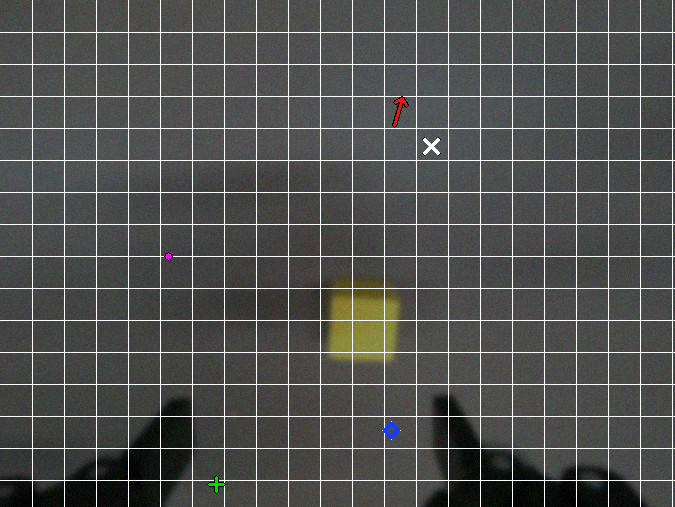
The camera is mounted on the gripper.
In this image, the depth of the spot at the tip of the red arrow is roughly 30.8cm.
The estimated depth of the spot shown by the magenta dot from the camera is 33.8cm.
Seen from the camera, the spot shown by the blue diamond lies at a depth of 37.8cm.
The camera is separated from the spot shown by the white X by 31.6cm.
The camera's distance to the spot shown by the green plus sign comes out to 39.2cm.
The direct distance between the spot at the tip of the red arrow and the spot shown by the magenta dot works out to 22.6cm.
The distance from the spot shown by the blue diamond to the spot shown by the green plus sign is 17.8cm.
